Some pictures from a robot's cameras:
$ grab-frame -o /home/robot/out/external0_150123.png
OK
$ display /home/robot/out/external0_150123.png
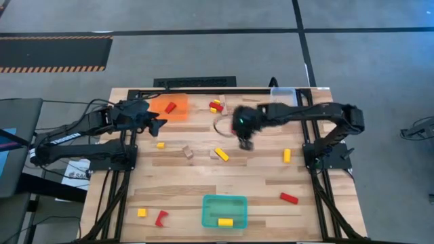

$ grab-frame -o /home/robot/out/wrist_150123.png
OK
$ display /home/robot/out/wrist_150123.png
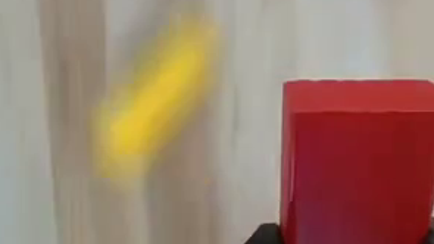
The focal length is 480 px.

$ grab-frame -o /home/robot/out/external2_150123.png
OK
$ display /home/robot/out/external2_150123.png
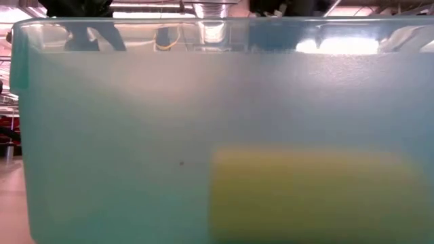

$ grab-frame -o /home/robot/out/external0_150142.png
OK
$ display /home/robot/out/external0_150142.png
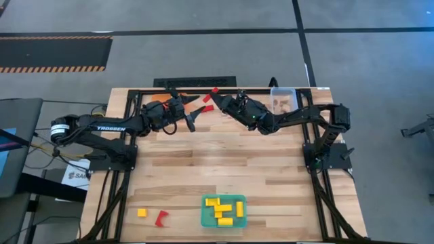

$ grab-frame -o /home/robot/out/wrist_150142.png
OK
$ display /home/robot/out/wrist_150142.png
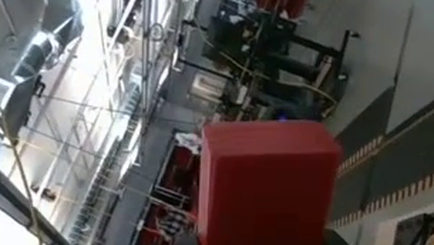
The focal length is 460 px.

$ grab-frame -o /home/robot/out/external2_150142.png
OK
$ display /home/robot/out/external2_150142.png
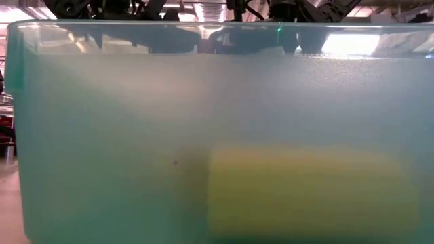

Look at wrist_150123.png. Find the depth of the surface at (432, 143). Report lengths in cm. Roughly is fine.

The distance from the camera to the surface at (432, 143) is 8 centimetres.

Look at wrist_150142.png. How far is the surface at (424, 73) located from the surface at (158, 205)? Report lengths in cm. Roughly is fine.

The distance from the surface at (424, 73) to the surface at (158, 205) is 298 centimetres.

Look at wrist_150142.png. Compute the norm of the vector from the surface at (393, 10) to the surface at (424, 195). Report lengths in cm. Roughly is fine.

The vector from the surface at (393, 10) to the surface at (424, 195) has a length of 221 centimetres.

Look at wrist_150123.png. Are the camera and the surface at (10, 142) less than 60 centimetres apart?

Yes

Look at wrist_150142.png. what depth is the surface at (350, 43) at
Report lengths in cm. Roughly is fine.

The surface at (350, 43) sits 492 centimetres from the camera.

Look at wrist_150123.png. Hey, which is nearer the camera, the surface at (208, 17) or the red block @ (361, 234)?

Looking at the surface at (208, 17) and the red block @ (361, 234), what sits nearer the lens is the red block @ (361, 234).

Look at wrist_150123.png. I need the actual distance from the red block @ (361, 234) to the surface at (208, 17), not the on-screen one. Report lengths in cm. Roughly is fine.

The Euclidean distance from the red block @ (361, 234) to the surface at (208, 17) measures 20 centimetres.

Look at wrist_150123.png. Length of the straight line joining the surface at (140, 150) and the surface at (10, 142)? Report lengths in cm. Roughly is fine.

Between the surface at (140, 150) and the surface at (10, 142), the distance is 7 centimetres.

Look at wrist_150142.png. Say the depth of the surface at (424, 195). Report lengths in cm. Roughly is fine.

The distance from the camera to the surface at (424, 195) comes out to 238 centimetres.

